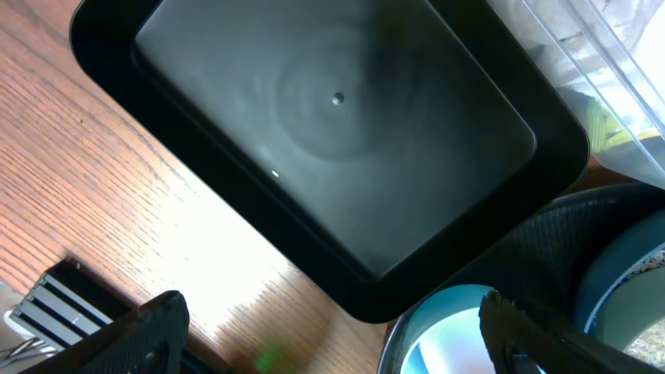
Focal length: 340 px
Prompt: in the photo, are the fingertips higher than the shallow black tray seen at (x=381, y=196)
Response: no

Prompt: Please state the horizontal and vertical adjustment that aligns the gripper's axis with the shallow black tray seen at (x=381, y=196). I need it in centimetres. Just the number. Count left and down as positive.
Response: (-3, 4)

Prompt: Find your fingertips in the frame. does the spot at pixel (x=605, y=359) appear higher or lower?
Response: lower

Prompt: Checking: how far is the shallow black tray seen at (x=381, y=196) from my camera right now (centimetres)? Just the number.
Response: 25

